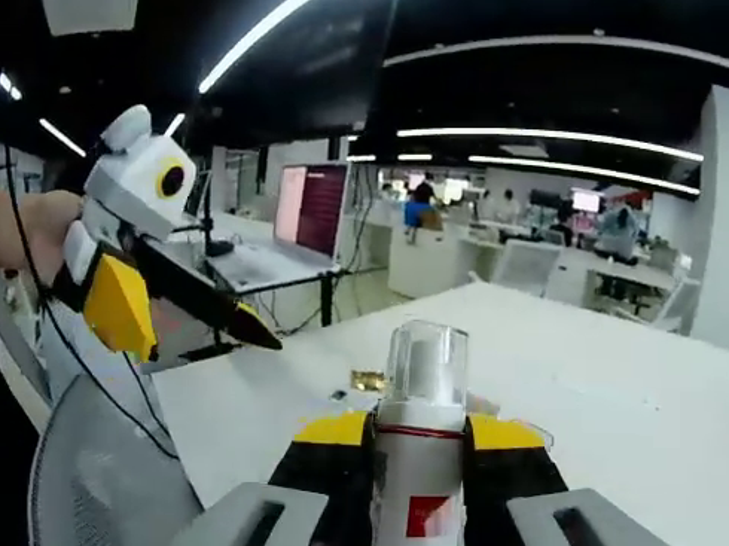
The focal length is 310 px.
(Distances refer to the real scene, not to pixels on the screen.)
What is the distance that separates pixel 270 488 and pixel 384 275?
4.067 m

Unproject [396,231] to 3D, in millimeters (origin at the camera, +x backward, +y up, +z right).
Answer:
(-3242, 433, 329)

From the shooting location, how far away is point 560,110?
133.97 inches

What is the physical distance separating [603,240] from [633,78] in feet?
6.488

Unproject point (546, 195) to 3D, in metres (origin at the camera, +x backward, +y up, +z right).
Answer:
(-4.720, 1.380, 3.145)

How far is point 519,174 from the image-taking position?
5.046 meters

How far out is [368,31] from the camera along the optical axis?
20.15 inches

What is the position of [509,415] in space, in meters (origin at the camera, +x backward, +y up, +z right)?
(-0.418, -0.228, 0.218)

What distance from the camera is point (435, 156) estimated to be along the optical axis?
17.810 feet

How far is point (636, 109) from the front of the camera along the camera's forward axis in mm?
2451

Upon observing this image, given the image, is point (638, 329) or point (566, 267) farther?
point (566, 267)

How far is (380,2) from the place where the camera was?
48.1 centimetres

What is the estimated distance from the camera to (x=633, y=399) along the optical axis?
399 millimetres

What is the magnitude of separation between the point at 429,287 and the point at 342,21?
2.629 metres

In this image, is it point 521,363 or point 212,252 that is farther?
point 212,252

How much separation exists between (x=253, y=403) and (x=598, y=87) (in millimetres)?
4188

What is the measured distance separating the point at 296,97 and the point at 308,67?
0.083m

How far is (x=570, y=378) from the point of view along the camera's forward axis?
505 millimetres

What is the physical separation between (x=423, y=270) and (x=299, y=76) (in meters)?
2.478

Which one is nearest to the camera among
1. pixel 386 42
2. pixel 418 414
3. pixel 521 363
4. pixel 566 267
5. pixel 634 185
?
pixel 418 414

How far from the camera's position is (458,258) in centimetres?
266.9

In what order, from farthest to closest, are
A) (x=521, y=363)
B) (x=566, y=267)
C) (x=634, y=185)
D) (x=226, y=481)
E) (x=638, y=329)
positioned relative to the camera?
(x=634, y=185) → (x=566, y=267) → (x=638, y=329) → (x=521, y=363) → (x=226, y=481)

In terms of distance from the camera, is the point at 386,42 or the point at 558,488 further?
the point at 386,42
